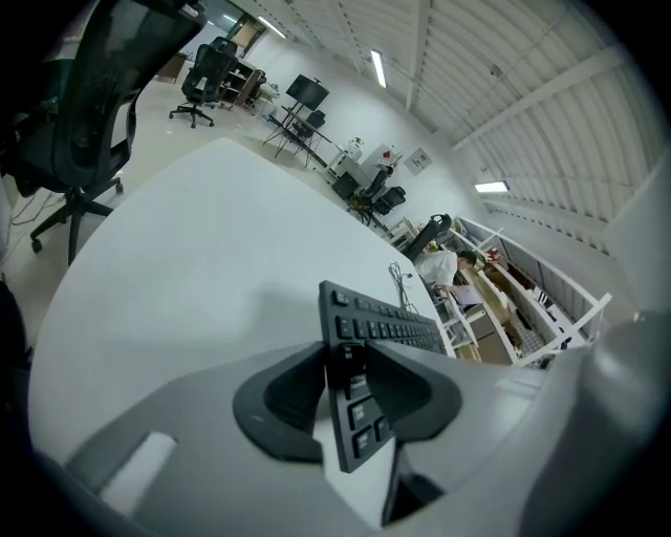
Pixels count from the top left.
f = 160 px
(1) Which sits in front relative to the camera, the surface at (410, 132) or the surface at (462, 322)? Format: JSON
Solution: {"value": "surface at (462, 322)"}
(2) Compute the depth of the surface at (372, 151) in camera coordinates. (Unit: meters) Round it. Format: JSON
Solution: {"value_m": 3.4}
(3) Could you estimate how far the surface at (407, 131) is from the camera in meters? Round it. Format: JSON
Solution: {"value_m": 3.0}
